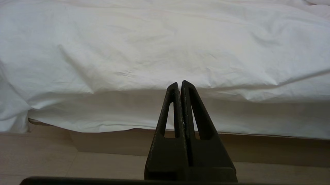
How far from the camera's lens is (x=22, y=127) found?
59.7cm

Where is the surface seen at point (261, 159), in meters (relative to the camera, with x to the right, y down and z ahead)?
(0.462, 0.313, 0.810)

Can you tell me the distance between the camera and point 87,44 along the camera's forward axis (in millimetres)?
383

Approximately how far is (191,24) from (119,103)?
32.3 centimetres

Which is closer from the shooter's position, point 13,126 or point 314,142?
point 13,126

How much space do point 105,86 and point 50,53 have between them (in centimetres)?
14.6

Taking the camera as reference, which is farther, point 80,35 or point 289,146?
point 289,146

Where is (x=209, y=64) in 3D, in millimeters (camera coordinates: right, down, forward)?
(100, -67, 390)

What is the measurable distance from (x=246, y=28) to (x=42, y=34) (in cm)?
49.2

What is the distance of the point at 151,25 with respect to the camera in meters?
0.412

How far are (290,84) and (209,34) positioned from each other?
0.211m

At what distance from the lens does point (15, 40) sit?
40.0 centimetres

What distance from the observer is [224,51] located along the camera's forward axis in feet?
1.297

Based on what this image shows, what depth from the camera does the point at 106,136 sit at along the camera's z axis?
0.753 metres

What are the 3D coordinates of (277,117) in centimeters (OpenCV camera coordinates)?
(34.3, 7.3, 51.7)

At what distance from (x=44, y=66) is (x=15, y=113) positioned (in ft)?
0.827

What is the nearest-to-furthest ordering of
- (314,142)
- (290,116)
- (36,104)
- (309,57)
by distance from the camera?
(309,57) < (36,104) < (290,116) < (314,142)

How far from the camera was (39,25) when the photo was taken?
1.336 feet

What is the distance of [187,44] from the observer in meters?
0.409

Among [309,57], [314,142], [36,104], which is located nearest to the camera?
[309,57]

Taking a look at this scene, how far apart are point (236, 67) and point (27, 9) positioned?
0.537 meters

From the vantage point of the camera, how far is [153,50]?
405mm
